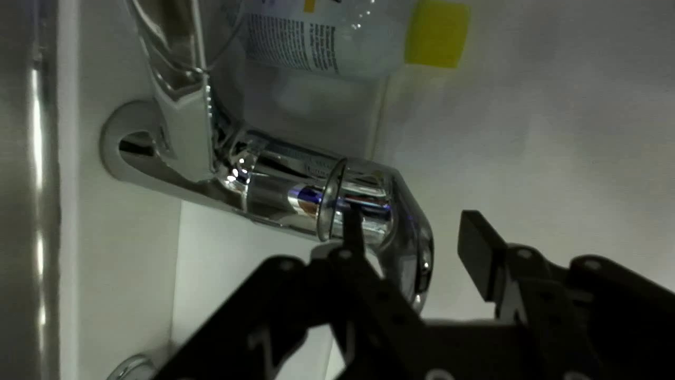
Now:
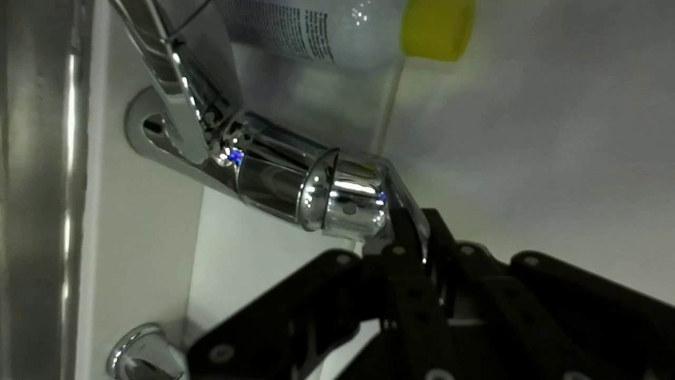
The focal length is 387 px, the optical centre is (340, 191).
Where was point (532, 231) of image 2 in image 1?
[522, 218]
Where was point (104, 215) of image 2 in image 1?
[83, 248]
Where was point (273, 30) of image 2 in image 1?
[271, 41]
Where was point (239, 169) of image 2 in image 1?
[248, 187]
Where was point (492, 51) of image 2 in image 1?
[478, 53]
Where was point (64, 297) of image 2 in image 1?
[42, 344]
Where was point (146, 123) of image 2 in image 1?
[126, 145]
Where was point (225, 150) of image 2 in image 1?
[233, 171]
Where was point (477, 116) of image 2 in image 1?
[467, 115]
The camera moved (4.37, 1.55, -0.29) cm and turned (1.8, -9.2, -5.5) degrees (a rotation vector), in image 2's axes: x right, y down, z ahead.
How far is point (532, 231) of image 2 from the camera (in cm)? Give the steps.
In image 1: (522, 218)
Lens distortion: small
Without the rotation = (522, 218) rotated by (-1.8, 9.2, 5.5) degrees = (601, 256)
Disparity in x = 601 − 532 = 69 px
Pixels from centre = 601 − 340 = 261 px
Depth = (focal length × move right − pixels from centre × move ahead) / disparity = (387 × 4.37 − 261 × (-0.29)) / 69 = (1691.19 − (-75.69)) / 69 = 1766.88 / 69 = 25.6 cm
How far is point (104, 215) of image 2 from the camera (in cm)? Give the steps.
In image 1: (83, 248)
Lens distortion: small
Without the rotation = (83, 248) rotated by (-1.8, 9.2, 5.5) degrees = (159, 235)
Disparity in x = 159 − 104 = 55 px
Pixels from centre = 159 − 340 = -181 px
Depth = (focal length × move right − pixels from centre × move ahead) / disparity = (387 × 4.37 − (-181) × (-0.29)) / 55 = (1691.19 − 52.49) / 55 = 1638.7 / 55 = 29.8 cm
